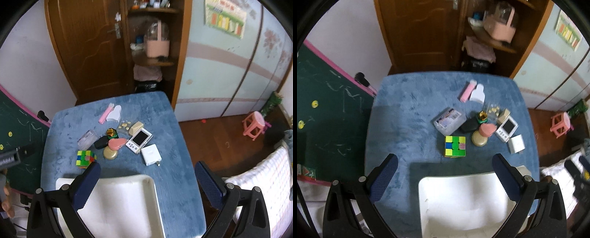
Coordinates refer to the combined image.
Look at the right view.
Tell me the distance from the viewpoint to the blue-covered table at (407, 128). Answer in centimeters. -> 34.9 centimeters
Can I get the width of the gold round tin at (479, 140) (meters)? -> 0.036 meters
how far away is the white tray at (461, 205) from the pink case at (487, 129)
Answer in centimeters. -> 24.9 centimeters
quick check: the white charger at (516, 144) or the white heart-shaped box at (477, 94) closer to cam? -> The white charger
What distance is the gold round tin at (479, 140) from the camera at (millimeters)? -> 330 millimeters
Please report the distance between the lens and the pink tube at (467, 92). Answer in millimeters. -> 384 millimeters
